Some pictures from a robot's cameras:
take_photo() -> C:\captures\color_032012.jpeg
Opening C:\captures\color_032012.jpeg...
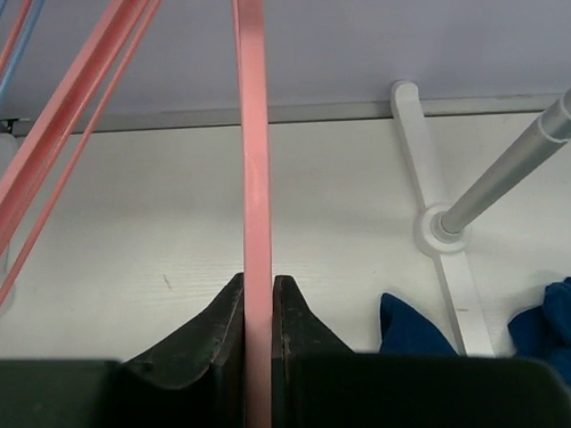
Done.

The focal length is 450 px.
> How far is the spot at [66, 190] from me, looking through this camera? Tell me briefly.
Depth: 53.5 centimetres.
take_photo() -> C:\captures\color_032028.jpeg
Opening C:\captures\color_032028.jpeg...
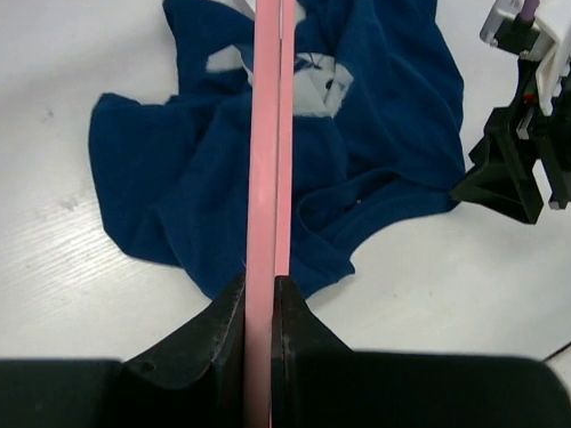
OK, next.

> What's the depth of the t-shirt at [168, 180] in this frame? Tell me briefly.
Roughly 37.6 centimetres from the viewpoint.
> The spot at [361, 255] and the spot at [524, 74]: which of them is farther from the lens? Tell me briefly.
Probably the spot at [361, 255].
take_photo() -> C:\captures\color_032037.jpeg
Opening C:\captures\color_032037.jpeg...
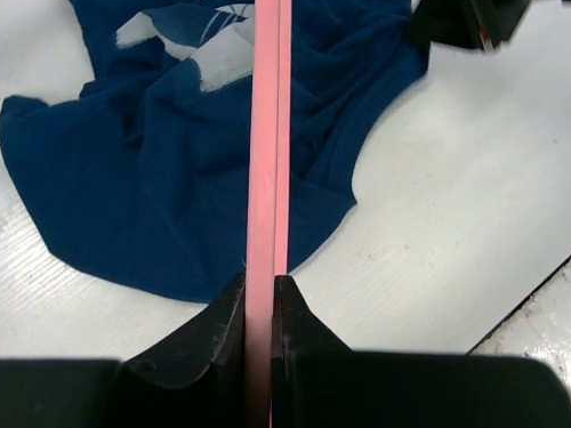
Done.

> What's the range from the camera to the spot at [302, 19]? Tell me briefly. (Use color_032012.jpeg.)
About 43.8 centimetres.
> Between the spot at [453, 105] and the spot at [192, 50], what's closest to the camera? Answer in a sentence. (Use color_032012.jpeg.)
The spot at [192, 50] is the nearer one.
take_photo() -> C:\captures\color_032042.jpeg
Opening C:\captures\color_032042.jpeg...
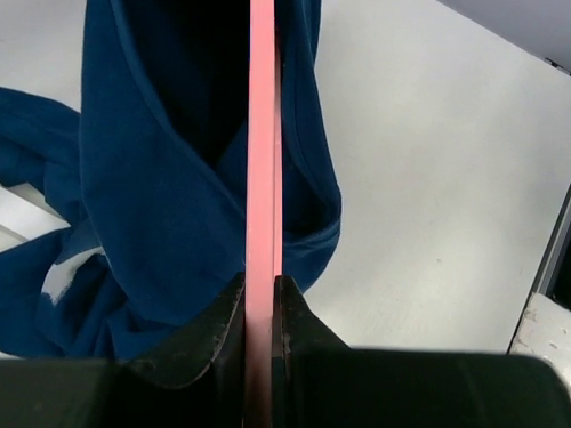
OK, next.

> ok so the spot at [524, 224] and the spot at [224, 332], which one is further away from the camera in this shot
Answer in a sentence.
The spot at [524, 224] sits farther back.
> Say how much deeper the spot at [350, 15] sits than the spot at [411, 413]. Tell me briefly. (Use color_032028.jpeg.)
Something like 37.5 centimetres.
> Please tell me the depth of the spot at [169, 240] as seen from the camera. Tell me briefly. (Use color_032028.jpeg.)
35.9 centimetres from the camera.
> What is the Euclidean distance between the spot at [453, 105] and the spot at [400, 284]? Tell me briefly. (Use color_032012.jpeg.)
Around 24.2 centimetres.
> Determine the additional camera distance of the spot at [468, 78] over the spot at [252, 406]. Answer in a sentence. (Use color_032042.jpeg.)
It's 48.2 centimetres farther away.
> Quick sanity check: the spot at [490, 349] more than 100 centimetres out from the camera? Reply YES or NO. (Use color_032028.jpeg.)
NO.
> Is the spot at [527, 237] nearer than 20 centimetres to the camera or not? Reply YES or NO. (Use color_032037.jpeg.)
NO.
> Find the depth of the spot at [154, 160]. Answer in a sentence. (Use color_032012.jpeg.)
It's 54.5 centimetres away.
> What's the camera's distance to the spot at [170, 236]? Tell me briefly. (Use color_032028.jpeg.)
35.8 centimetres or so.
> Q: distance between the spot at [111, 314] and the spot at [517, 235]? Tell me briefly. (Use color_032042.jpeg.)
Looks like 41.0 centimetres.
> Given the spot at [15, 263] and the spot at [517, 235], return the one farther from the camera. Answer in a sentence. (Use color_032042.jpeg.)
The spot at [517, 235] is further.
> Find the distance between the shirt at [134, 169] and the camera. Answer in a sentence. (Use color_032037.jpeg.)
It's roughly 33.4 centimetres from the lens.
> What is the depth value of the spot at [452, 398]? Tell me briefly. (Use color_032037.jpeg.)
3.2 centimetres, roughly.
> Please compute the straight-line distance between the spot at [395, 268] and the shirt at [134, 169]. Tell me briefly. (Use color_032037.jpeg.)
approx 23.4 centimetres
